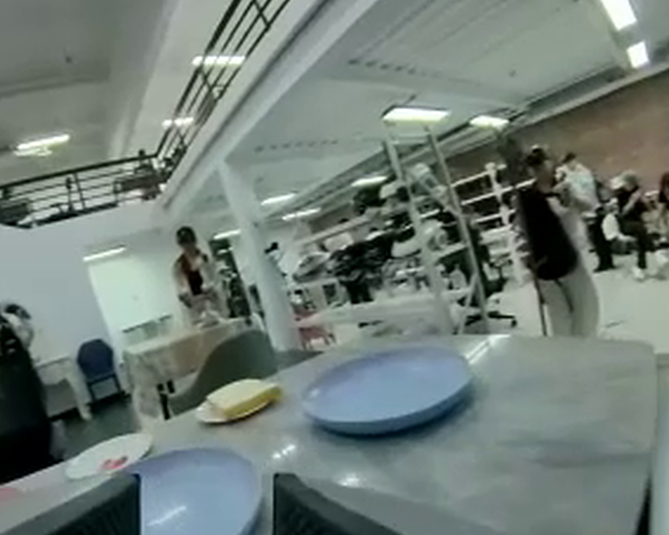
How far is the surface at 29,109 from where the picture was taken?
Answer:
509 cm
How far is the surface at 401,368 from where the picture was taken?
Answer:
58 cm
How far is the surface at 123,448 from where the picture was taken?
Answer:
48 cm
